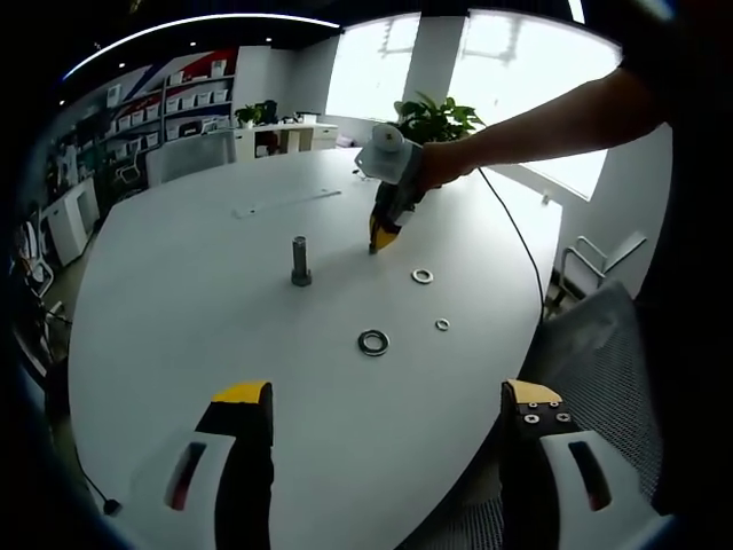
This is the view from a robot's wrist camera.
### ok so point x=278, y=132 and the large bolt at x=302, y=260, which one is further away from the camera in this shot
point x=278, y=132

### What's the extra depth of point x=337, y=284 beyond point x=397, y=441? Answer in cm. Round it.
16

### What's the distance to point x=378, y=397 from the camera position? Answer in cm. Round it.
22

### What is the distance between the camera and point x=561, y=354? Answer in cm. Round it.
25

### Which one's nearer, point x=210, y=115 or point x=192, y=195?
point x=192, y=195

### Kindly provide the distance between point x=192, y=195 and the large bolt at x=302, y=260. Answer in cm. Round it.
57

